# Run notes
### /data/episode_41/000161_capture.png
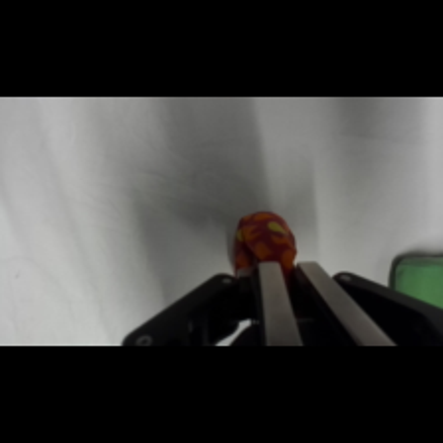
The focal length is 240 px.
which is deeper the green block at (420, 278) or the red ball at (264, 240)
the green block
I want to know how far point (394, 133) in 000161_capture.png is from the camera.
approx. 18.3 cm
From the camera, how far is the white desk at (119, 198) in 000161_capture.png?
approx. 17.9 cm
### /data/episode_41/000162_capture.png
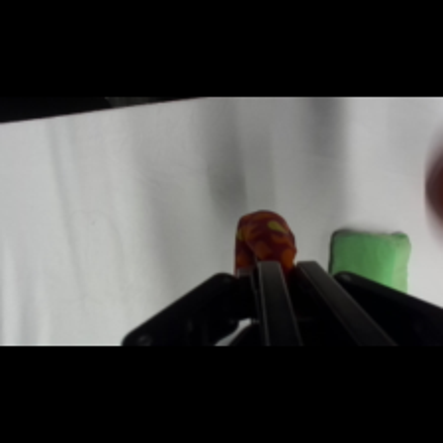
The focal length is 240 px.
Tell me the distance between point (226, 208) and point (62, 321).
approx. 26.0 cm
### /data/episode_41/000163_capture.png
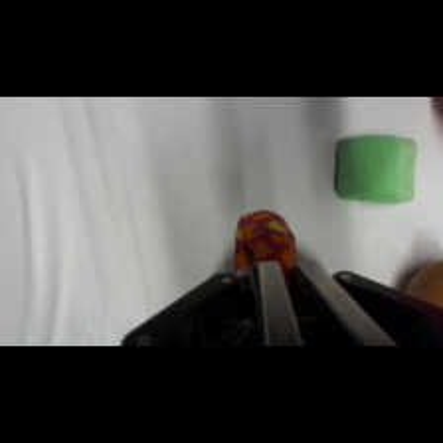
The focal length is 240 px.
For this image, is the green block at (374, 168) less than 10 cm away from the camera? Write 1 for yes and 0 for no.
0
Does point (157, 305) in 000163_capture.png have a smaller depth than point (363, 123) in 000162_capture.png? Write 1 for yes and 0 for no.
0
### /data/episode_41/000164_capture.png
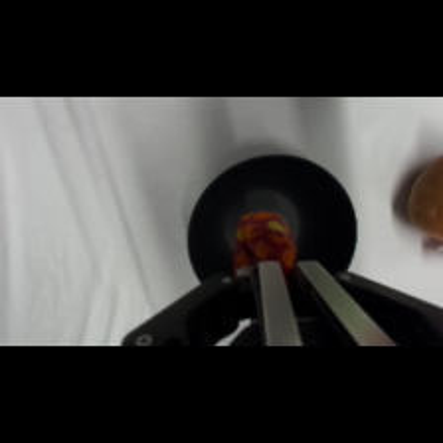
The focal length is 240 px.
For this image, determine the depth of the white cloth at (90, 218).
approx. 29.6 cm
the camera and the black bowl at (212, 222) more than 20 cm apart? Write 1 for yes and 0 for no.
1
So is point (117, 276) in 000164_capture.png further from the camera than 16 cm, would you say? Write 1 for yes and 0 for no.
1
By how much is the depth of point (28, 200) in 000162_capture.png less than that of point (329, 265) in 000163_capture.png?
4.9 cm
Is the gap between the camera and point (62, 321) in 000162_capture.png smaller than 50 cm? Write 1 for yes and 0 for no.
1
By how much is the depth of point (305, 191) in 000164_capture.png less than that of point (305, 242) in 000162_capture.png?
4.2 cm
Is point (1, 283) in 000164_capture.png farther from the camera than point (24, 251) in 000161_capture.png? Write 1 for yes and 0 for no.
1
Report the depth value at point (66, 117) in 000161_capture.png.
approx. 16.4 cm
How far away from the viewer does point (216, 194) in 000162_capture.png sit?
approx. 30.4 cm
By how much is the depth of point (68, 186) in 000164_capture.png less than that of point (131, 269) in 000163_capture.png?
5.8 cm
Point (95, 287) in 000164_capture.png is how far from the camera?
approx. 31.5 cm
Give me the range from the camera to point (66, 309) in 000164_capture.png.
approx. 32.0 cm
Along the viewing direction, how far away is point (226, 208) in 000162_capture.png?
approx. 30.7 cm
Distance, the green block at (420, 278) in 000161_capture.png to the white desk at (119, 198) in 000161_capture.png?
approx. 24.4 cm
